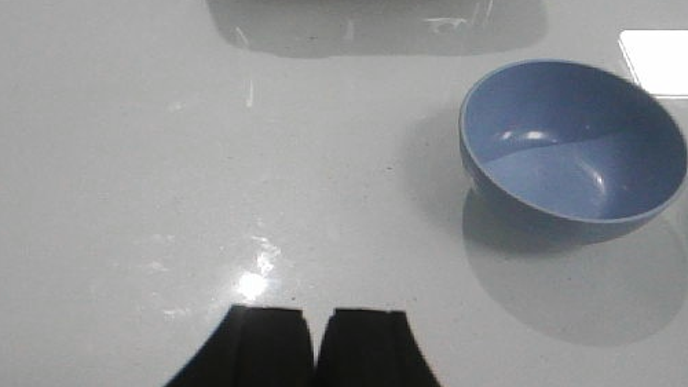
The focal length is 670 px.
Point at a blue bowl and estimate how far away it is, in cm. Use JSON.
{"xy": [573, 152], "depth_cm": 46.3}
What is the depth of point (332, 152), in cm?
47.0
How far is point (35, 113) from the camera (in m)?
0.487
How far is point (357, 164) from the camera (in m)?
0.464
